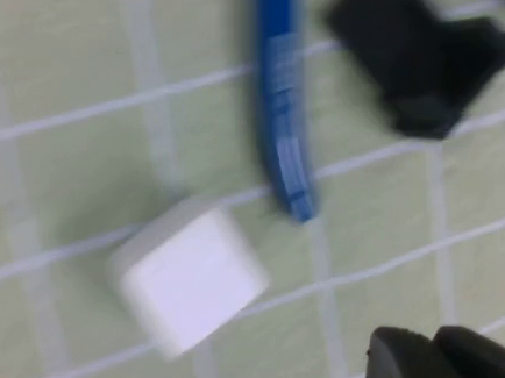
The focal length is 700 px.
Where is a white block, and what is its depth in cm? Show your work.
Pixel: (190, 276)
Edge pixels: (151, 222), (224, 324)
Span in the image = √((224 − 151)² + (324 − 222)²) = 125 px
Real span ≈ 4.0 cm
Distance from the camera = focal length × real span ÷ span in the image = 700 × 4.0 ÷ 125 = 22.4 cm
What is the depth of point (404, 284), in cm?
26.3
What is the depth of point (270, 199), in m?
0.242
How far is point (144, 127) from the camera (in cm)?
22.5
